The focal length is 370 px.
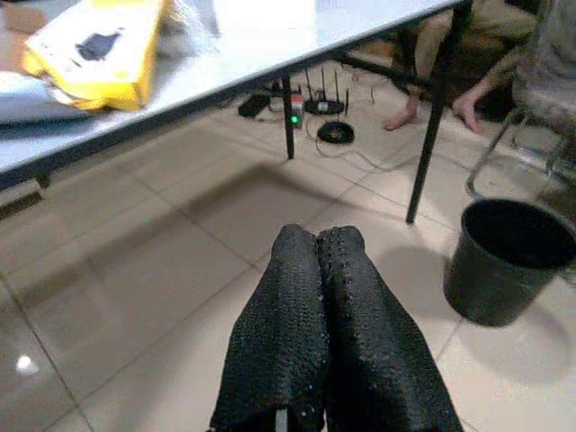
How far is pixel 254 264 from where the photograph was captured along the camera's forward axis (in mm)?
1050

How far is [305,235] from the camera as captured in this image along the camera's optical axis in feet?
0.30

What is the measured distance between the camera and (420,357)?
60mm

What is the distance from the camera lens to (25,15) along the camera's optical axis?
417 millimetres

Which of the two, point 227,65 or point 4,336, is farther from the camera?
point 4,336

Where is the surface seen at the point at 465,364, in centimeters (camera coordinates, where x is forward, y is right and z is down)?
(83.2, 40.2, 35.2)

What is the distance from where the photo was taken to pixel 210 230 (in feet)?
3.81

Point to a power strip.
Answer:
[315,104]

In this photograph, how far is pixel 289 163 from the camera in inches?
55.89

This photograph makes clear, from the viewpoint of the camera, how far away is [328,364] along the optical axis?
0.193 ft

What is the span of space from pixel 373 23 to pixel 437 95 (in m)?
0.41

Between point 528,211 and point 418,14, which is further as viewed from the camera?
point 528,211

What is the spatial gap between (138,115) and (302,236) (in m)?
0.30

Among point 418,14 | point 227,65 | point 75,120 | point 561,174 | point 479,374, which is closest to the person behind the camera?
point 75,120

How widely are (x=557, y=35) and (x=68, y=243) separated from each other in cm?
149.9

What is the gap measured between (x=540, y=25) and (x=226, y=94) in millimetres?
944

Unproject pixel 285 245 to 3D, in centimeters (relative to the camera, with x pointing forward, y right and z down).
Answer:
(8.4, -0.1, 0.8)

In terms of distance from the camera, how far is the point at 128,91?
1.089 feet
